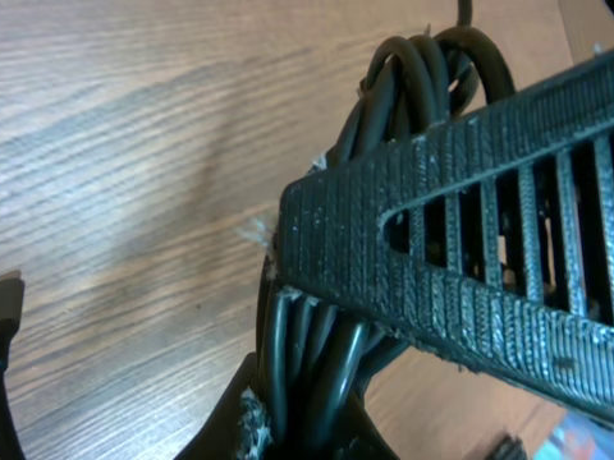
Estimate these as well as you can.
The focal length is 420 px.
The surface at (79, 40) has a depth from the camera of 11.1 in.
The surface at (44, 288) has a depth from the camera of 10.3 in.
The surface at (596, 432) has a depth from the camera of 34.9 in.
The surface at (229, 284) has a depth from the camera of 12.9 in.
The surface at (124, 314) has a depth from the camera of 11.2 in.
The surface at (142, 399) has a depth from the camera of 11.3 in.
